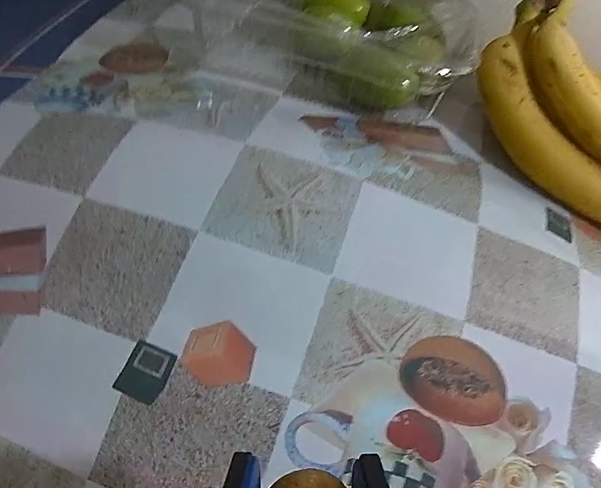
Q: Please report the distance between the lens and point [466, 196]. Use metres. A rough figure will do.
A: Somewhere near 0.26 metres.
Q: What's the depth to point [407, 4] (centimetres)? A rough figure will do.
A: The camera is 32 centimetres from point [407, 4].
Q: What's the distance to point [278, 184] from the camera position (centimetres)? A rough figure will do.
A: It's about 24 centimetres away.
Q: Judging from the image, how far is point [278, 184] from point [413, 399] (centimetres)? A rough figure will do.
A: Roughly 13 centimetres.
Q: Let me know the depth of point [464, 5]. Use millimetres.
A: Approximately 320 millimetres.
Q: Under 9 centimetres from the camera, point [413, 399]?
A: No.
